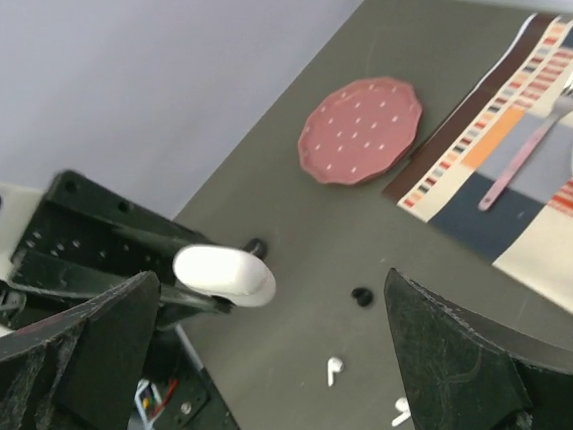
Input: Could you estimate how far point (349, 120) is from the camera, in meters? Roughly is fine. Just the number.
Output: 0.64
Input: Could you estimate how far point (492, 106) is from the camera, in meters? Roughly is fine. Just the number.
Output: 0.53
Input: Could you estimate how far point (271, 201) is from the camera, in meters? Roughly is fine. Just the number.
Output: 0.66
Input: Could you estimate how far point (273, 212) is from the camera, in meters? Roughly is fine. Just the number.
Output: 0.65
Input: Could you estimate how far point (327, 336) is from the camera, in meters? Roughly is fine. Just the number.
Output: 0.50
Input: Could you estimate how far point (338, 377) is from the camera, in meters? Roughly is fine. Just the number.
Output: 0.47
